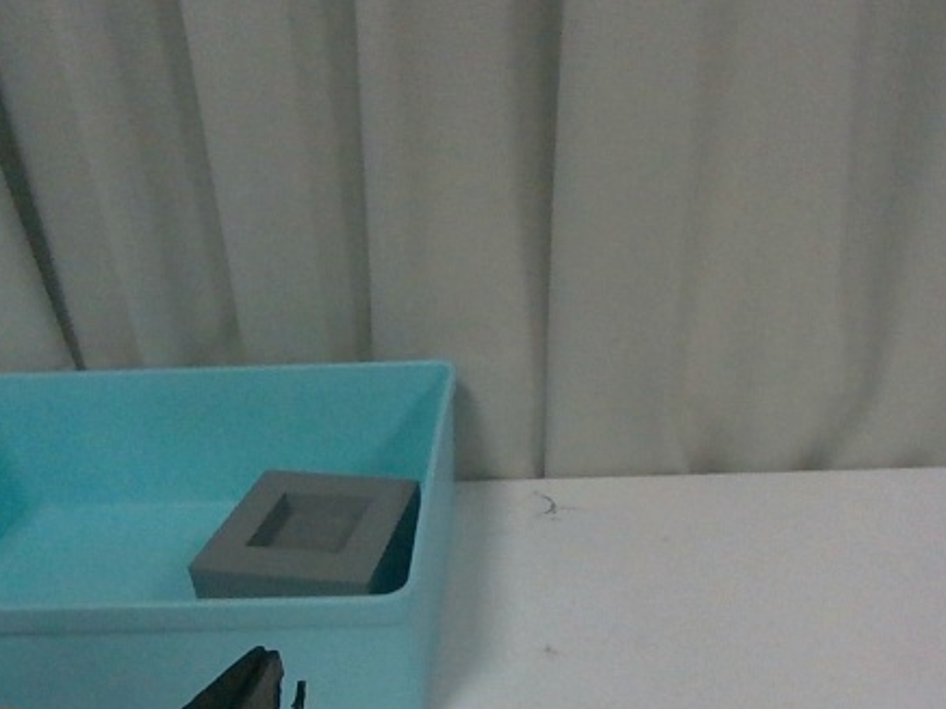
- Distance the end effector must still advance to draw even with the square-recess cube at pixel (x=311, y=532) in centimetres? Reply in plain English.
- Estimated 29.9 cm.
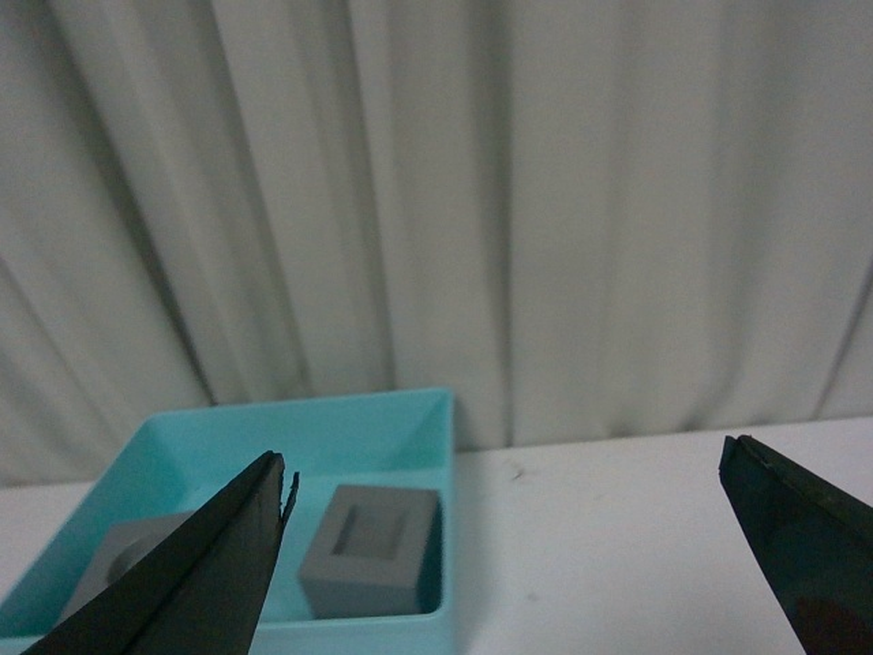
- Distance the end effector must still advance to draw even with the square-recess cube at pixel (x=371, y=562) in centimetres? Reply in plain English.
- Estimated 18.1 cm.
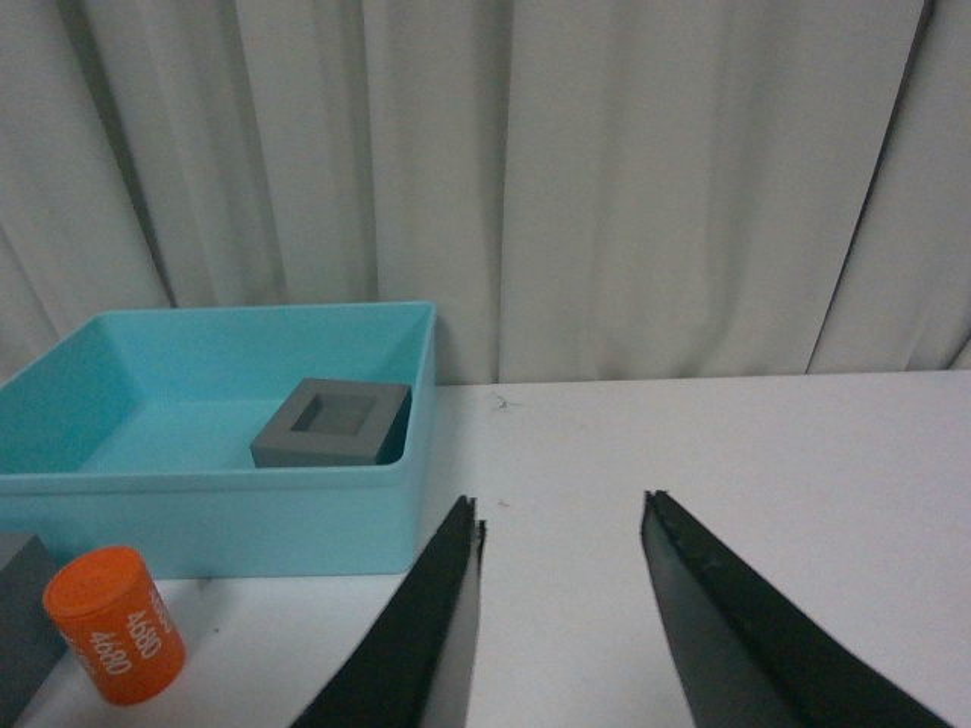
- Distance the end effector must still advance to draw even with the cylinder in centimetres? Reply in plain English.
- Estimated 13.1 cm.
